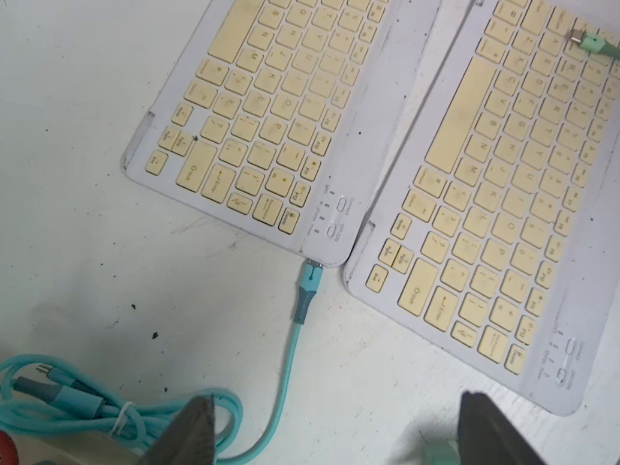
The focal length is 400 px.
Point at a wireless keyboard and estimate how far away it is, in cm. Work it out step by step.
Location: (491, 248)
Endpoints: (452, 354), (596, 55)
Size in pixels = sqrt((596 - 452)^2 + (354 - 55)^2) = 332 px
Real size: about 21.6 cm
Depth = focal length * real size / size in pixels = 400 * 21.6 / 332 = 26.0 cm
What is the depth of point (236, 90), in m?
0.266
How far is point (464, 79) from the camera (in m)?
0.274
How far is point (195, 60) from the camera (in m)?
0.272
